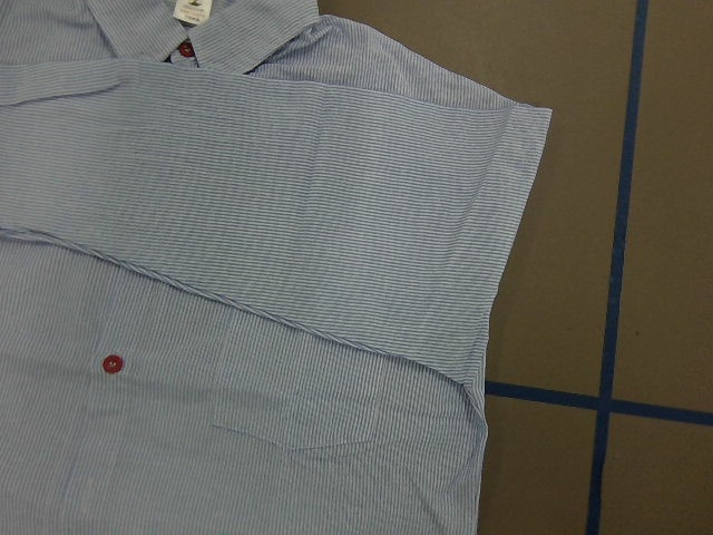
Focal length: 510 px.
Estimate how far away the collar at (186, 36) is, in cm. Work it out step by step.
Physical size ≈ 14.2 cm
Opposite edges: (105, 36), (295, 36)
Apparent size = 295 − 105 = 190 px
Depth = focal length × physical size / apparent size = 510 × 14.2 / 190 = 38.1 cm
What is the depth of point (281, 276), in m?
0.37
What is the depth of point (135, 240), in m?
0.37
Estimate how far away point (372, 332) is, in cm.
37.2
